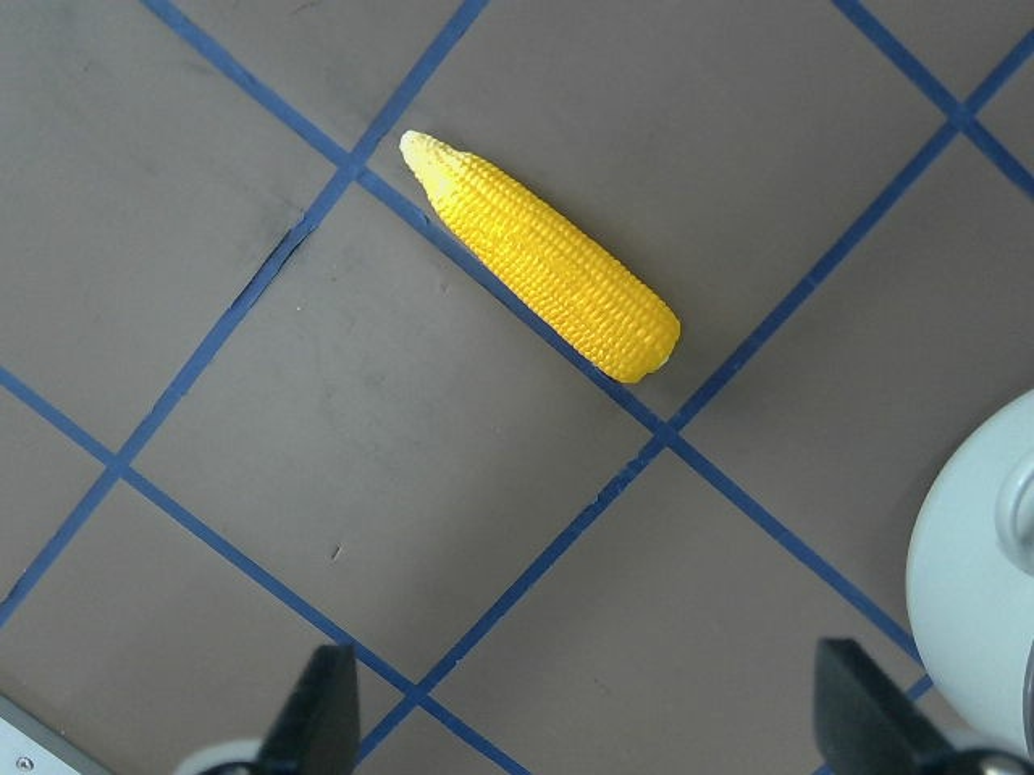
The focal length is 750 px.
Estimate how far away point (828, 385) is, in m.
0.441
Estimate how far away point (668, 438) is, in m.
0.451
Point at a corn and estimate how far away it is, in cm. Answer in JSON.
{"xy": [575, 286], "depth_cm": 38.9}
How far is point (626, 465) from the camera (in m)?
0.456
